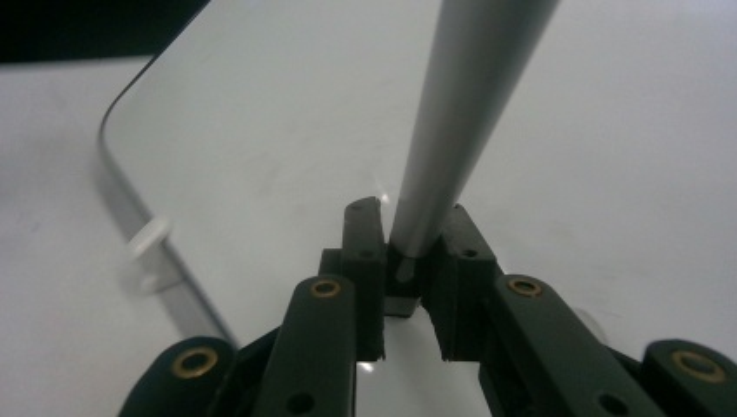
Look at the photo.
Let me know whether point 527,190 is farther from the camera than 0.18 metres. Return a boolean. false
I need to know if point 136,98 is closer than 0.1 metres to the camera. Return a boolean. false
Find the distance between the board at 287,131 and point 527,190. 0.104 metres
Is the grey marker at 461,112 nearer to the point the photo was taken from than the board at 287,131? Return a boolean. true
